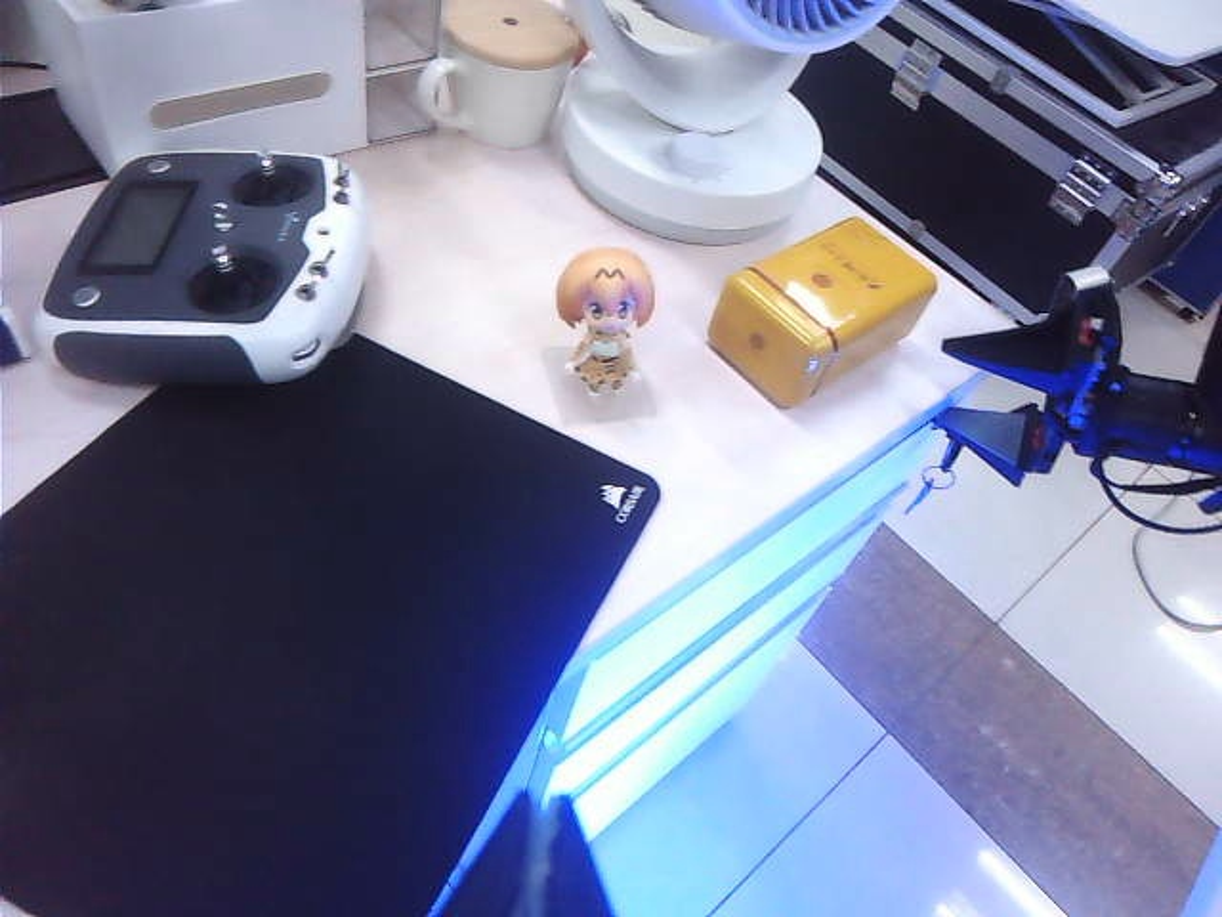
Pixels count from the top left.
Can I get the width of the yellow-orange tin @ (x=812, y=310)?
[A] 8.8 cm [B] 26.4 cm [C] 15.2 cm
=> [A] 8.8 cm
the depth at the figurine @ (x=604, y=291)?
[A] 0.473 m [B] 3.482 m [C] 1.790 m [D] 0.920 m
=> [A] 0.473 m
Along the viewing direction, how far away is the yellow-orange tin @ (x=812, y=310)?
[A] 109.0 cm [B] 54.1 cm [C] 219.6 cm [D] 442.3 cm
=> [B] 54.1 cm
